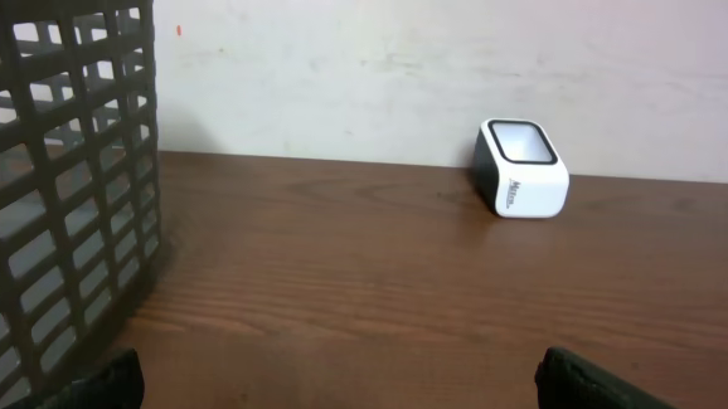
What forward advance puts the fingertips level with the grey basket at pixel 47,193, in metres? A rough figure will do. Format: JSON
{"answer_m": 0.11}
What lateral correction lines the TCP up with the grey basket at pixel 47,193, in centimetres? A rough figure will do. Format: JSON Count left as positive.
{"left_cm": 14}
